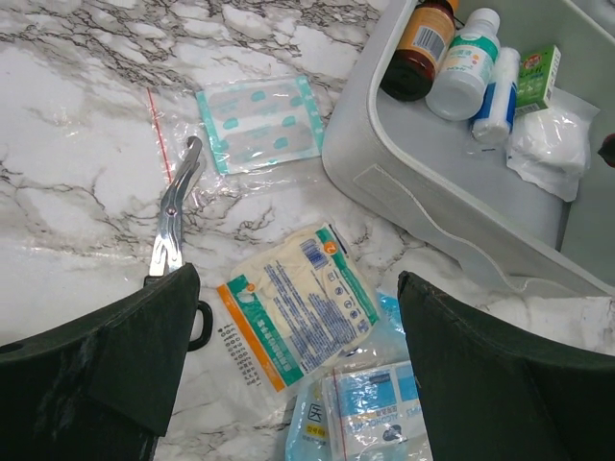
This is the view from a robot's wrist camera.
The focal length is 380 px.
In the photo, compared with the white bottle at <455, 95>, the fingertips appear lower.
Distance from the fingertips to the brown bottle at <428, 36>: 24.0 centimetres.
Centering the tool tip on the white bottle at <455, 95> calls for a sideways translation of 12.4 centimetres to the right.
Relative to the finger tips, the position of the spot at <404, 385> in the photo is lower.
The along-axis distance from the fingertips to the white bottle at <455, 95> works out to 19.8 centimetres.
